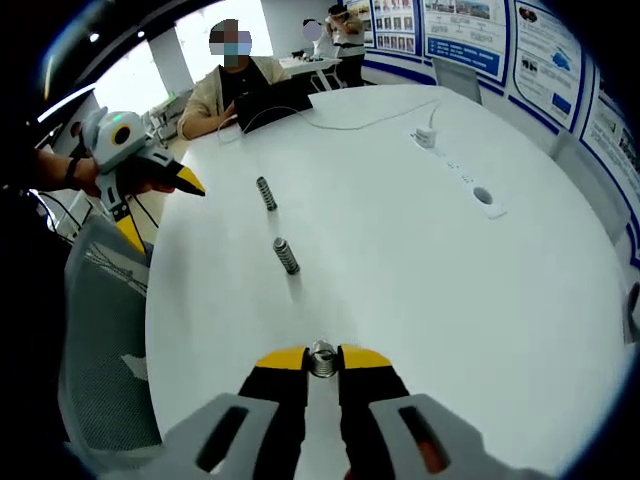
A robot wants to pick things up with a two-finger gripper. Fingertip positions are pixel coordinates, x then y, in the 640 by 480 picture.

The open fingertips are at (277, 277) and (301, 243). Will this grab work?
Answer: Yes

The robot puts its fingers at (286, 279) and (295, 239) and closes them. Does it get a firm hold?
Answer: Yes

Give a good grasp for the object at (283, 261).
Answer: [[266, 264], [308, 252]]

